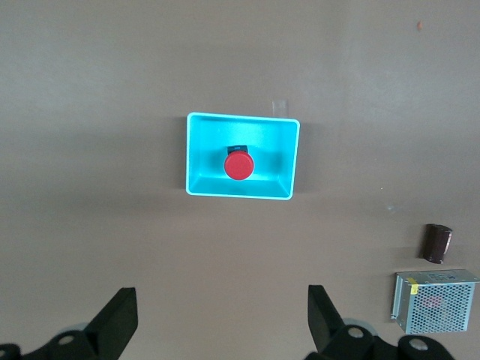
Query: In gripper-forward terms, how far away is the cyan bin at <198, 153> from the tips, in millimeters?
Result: 279
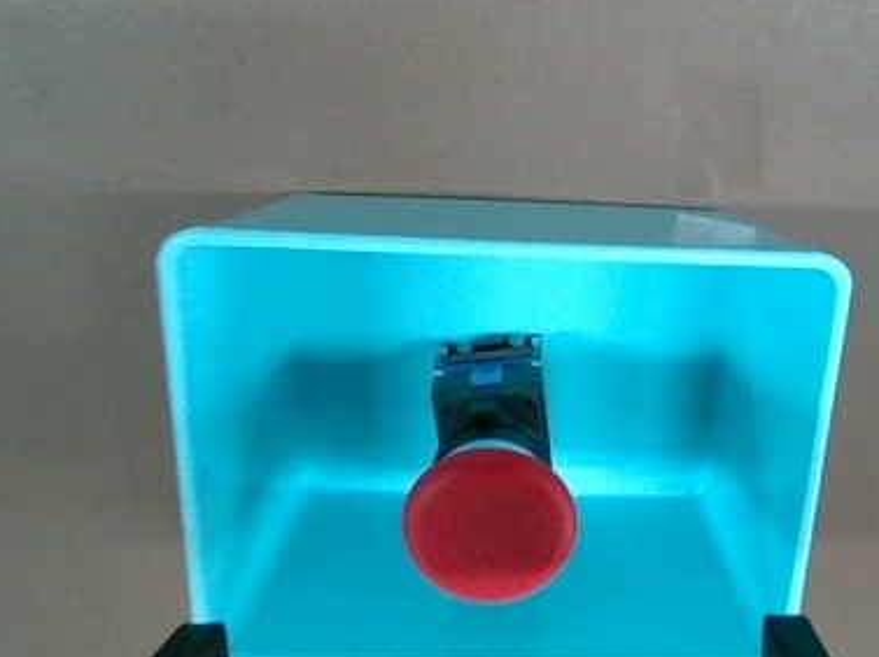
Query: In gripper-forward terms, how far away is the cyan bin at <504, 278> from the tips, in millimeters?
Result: 100
